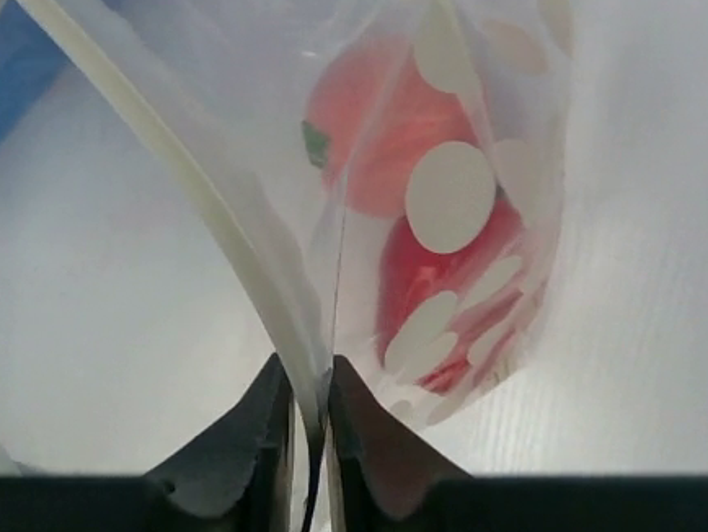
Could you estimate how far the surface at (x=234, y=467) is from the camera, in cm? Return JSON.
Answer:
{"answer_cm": 8.1}
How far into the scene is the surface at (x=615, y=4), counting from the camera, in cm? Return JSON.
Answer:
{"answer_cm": 32.1}
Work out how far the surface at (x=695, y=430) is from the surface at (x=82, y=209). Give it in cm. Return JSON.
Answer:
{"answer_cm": 37.8}
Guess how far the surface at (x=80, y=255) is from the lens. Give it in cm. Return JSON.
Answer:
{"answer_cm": 40.8}
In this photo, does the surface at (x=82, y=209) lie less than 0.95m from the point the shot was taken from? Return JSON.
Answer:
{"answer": true}
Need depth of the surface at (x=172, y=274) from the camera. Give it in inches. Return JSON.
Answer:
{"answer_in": 15.5}
